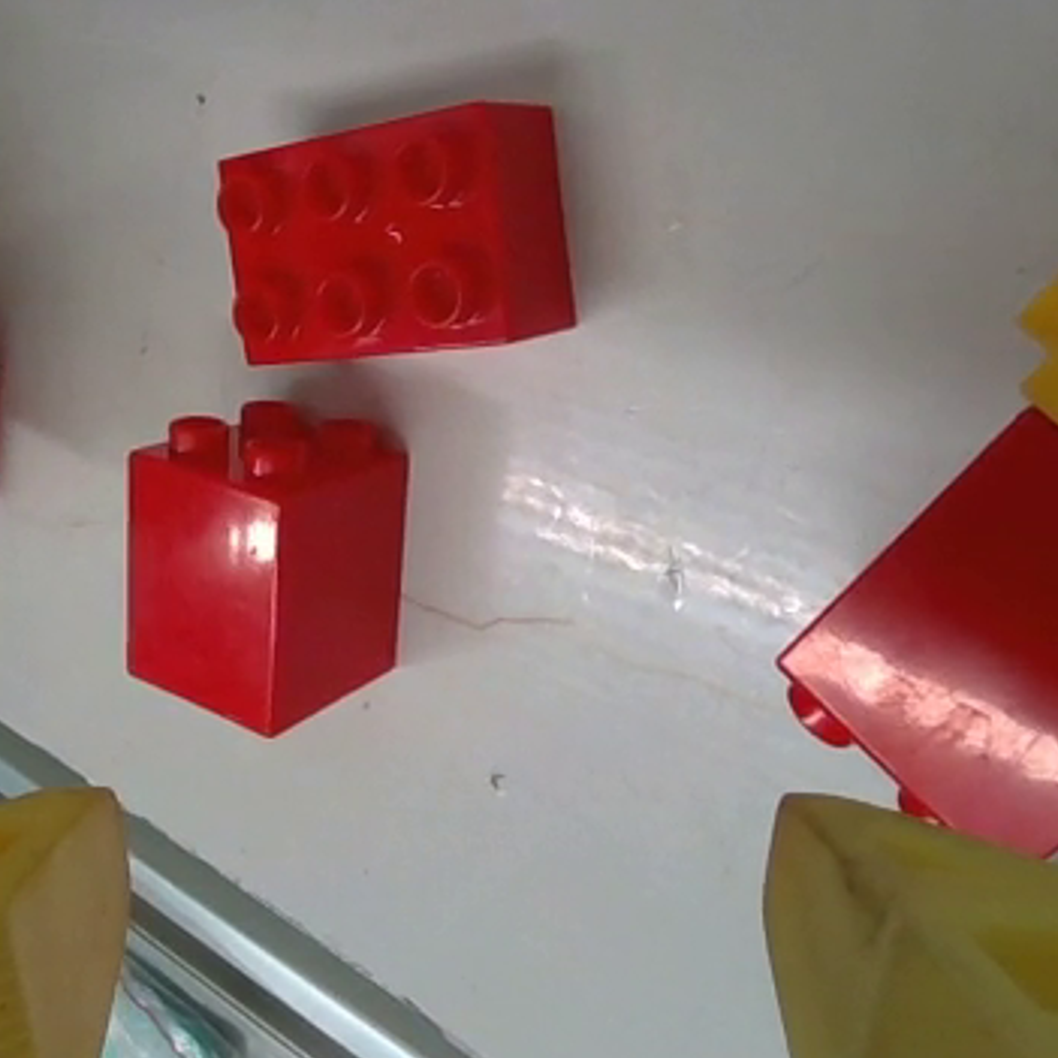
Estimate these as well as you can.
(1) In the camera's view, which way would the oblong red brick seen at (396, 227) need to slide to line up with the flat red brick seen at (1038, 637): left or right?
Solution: right
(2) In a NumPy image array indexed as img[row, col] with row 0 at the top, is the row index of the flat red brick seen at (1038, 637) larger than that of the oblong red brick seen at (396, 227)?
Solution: yes
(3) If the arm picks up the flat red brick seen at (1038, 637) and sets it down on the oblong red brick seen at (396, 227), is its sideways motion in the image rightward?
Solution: no
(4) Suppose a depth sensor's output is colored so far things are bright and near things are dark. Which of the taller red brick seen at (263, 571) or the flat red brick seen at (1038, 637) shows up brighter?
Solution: the taller red brick
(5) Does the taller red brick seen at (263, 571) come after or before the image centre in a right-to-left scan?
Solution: after
